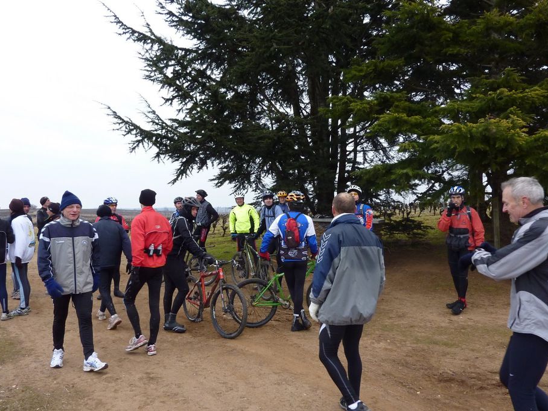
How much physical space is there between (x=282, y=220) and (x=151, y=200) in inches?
84.6

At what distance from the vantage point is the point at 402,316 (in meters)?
7.75

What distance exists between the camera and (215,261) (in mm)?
6586

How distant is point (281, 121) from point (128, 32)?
5.85 m

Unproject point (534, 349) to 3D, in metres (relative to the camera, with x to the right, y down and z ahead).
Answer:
(1.79, 0.99, 2.92)

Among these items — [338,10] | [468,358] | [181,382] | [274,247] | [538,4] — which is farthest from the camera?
[338,10]

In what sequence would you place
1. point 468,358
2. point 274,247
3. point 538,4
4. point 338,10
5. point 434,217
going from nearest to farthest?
point 468,358, point 274,247, point 538,4, point 338,10, point 434,217

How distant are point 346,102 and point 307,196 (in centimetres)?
344

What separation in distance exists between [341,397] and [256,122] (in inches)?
402

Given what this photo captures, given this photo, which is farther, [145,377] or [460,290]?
[460,290]

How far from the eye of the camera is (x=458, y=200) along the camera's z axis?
7457 mm

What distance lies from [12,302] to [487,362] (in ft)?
31.4

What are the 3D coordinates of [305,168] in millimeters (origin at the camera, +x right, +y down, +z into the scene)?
(955, -1115, 12643)

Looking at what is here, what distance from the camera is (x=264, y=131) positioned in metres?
12.2

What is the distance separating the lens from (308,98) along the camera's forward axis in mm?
15268

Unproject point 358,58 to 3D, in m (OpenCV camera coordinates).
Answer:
(2.42, -4.22, 12.01)

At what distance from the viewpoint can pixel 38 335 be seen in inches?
264

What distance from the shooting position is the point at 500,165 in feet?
30.7

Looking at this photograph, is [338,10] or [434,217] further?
[434,217]

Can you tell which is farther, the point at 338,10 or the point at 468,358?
the point at 338,10

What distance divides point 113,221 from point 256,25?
9.27m

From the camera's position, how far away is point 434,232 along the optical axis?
654 inches

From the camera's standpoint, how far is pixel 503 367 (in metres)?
3.34
